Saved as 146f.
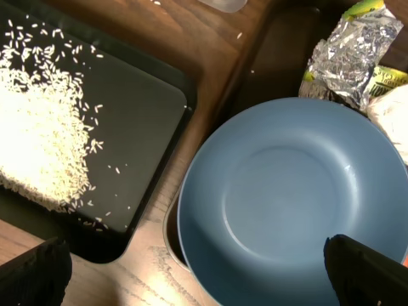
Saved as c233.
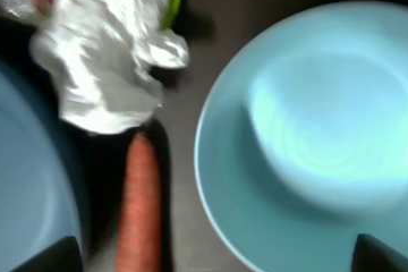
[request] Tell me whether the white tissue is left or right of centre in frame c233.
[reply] Left
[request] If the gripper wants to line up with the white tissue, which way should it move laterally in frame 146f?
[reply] Right
